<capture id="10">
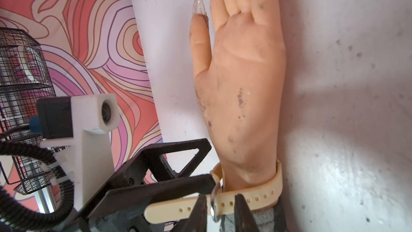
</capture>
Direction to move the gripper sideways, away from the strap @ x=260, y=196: left.
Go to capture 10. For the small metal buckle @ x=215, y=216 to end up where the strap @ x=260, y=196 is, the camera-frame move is 3.1 centimetres right, 1.1 centimetres up and 0.3 centimetres forward.
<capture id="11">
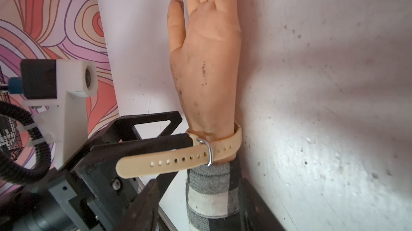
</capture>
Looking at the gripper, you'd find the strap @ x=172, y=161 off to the left in this shot.
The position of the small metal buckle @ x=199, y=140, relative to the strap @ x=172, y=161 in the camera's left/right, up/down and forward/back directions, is 2.0 centimetres right, 0.9 centimetres up and 1.8 centimetres forward.
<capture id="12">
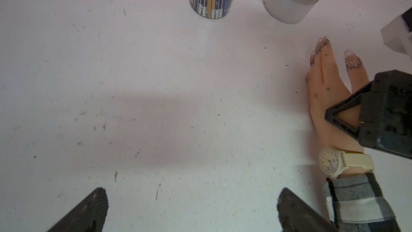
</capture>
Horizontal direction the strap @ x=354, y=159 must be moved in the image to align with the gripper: left.
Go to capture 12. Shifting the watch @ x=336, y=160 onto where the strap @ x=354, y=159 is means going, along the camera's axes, 1.4 centimetres right, 0.4 centimetres up and 0.8 centimetres back.
